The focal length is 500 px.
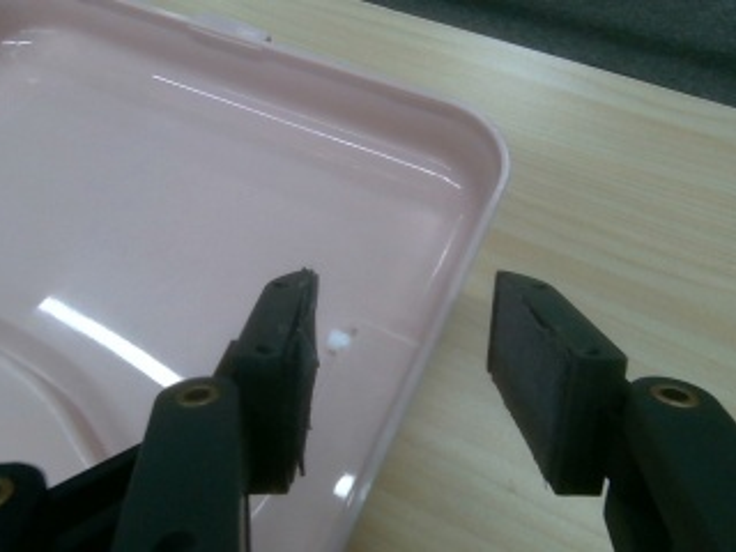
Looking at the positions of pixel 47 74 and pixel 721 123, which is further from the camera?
pixel 47 74

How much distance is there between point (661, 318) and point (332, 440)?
0.534 ft

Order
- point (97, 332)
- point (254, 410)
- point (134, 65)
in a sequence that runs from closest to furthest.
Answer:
point (254, 410) → point (97, 332) → point (134, 65)

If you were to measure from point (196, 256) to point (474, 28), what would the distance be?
116.9 centimetres

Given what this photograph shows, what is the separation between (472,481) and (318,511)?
0.218 feet

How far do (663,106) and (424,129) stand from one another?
0.143 meters

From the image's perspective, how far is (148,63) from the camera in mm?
299

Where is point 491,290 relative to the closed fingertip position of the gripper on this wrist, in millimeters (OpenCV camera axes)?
(54, 1, 134)

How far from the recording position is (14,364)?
0.740 feet

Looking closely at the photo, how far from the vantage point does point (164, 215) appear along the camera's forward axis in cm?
26.0

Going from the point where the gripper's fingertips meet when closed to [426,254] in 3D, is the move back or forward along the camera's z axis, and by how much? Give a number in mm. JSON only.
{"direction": "forward", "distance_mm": 138}

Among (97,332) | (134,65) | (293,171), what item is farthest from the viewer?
(134,65)

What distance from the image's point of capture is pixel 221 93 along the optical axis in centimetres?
29.0

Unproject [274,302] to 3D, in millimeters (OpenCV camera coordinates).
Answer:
(-16, 5, 87)

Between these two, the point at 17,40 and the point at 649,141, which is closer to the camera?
the point at 649,141

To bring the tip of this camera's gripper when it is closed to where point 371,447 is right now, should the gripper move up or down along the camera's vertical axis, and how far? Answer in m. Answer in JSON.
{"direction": "down", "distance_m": 0.068}

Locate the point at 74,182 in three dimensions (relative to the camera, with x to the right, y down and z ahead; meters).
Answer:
(-0.160, -0.051, 0.269)

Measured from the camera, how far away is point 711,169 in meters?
0.265

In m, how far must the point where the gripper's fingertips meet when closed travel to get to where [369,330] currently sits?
0.128

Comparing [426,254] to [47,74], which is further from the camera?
[47,74]

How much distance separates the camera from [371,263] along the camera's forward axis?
250 mm

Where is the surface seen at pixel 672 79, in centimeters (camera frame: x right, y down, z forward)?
(67.1, -43.4, 110.6)

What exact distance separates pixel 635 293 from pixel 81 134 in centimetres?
30.9

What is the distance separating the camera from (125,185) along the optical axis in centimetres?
26.8

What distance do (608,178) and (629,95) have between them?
0.060 metres

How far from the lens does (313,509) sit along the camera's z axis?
0.692 feet

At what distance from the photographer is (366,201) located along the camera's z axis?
0.262 meters
